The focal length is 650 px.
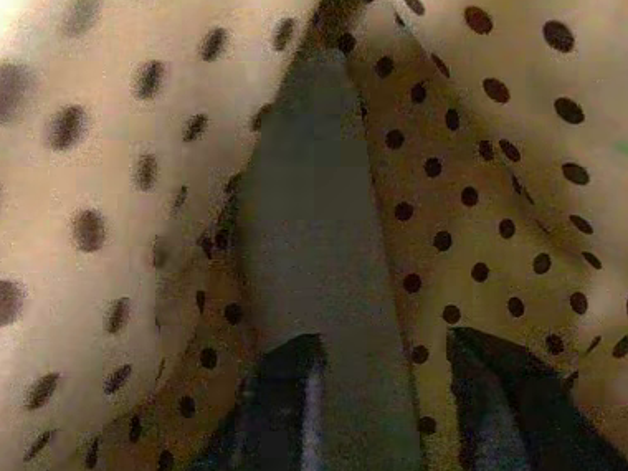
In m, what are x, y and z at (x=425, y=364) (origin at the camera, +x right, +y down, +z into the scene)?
(0.022, 0.026, 0.128)

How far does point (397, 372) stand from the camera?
123 mm

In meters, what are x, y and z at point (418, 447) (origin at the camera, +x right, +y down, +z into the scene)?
(0.020, 0.040, 0.120)

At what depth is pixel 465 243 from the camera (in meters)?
0.135

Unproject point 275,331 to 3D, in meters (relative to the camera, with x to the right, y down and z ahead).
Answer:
(-0.007, 0.018, 0.121)

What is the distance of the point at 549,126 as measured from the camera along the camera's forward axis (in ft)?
0.329

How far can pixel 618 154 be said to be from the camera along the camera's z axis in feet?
0.305

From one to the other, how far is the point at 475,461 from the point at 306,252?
55mm

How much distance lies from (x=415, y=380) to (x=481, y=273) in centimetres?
2.7

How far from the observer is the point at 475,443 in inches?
3.09

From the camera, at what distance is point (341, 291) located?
123mm

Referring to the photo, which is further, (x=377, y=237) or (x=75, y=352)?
(x=377, y=237)

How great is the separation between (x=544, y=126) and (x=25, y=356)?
0.079m

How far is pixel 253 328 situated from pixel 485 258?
0.161 ft

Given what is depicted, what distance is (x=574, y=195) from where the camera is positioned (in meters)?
0.106

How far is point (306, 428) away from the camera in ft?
0.244

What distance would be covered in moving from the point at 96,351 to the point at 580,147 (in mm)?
74

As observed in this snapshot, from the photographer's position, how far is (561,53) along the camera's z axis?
3.50 inches

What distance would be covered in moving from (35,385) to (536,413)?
0.057 meters

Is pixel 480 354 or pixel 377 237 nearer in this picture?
pixel 480 354

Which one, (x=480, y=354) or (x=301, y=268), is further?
(x=301, y=268)
